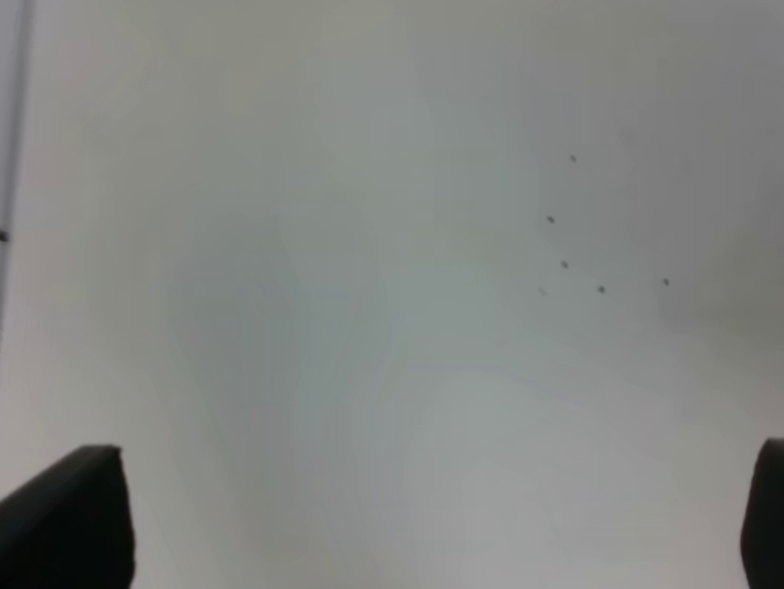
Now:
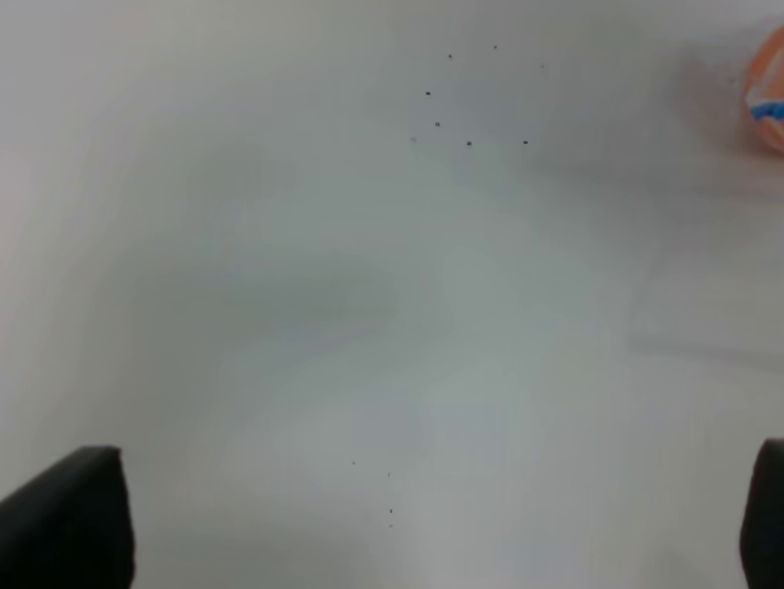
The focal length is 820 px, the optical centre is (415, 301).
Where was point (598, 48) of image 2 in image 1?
[756, 127]
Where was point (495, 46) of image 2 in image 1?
[620, 140]
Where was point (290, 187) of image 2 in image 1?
[398, 370]
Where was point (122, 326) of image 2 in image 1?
[256, 559]
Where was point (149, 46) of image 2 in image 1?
[209, 188]
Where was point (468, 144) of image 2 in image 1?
[595, 291]
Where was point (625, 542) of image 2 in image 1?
out of view
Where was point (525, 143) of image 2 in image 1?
[665, 282]
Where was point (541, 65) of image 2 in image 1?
[681, 165]
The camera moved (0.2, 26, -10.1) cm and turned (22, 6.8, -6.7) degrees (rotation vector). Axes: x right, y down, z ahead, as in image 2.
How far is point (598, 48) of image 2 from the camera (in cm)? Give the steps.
In image 1: (756, 127)
Lens distortion: small
Without the rotation = (756, 127) rotated by (-22, -6.8, 6.7) degrees = (645, 480)
Disparity in y = 480 − 48 = 432 px
Pixels from centre = 480 − 301 = 179 px
Depth = (focal length × move down − pixels from centre × move ahead) / disparity = (820 × 26 − 179 × (-10.1)) / 432 = (21320 − (-1807.9)) / 432 = 23127.9 / 432 = 53.5 cm
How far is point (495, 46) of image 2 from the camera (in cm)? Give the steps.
In image 1: (620, 140)
Lens distortion: small
Without the rotation = (620, 140) rotated by (-22, -6.8, 6.7) degrees = (517, 478)
Disparity in y = 478 − 46 = 432 px
Pixels from centre = 478 − 301 = 177 px
Depth = (focal length × move down − pixels from centre × move ahead) / disparity = (820 × 26 − 177 × (-10.1)) / 432 = (21320 − (-1787.7)) / 432 = 23107.7 / 432 = 53.5 cm
